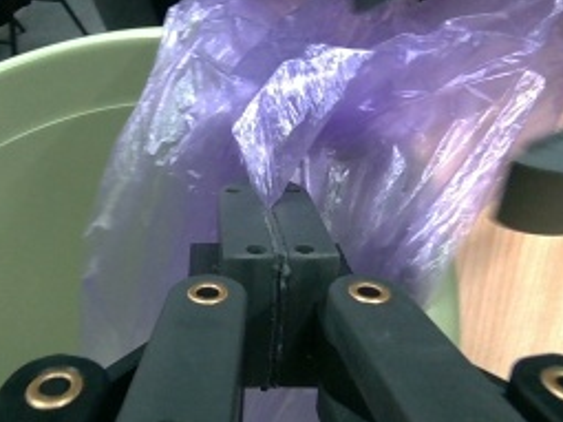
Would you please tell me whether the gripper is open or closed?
Closed, pinching the plastic

The spot at 51,250 vs the bag at pixel 394,113: how much deeper into the scene is the first?
0.11 m

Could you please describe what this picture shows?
A dark robotic gripper is pinching a translucent purple plastic bag over a light green bin, with a wooden surface visible to the right.

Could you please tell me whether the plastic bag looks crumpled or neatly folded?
The plastic bag looks crumpled.

Estimate the distance between the camera and the spot at 164,1.
1.30 m

